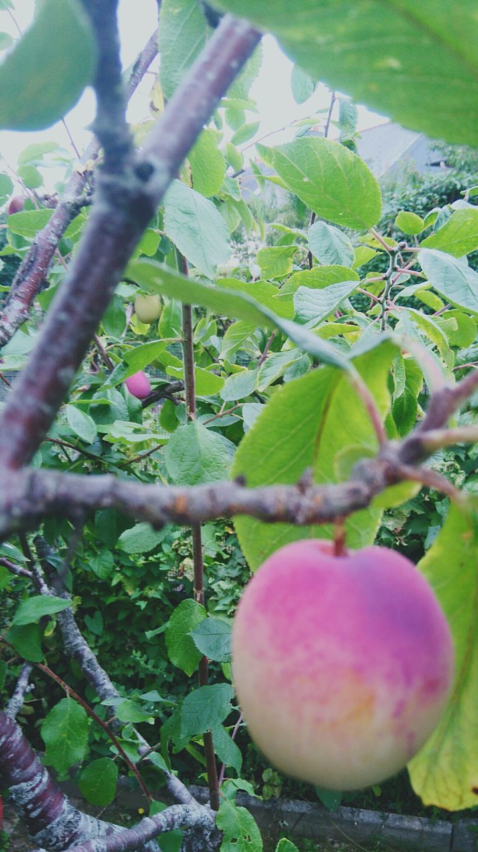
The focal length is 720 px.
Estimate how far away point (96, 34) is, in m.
0.192
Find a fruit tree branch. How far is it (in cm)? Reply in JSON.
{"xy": [99, 671], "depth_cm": 59.2}
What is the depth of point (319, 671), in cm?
20.9
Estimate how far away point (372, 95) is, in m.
0.216
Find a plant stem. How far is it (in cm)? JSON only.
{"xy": [195, 530], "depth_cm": 44.5}
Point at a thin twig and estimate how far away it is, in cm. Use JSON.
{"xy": [100, 723], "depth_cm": 51.8}
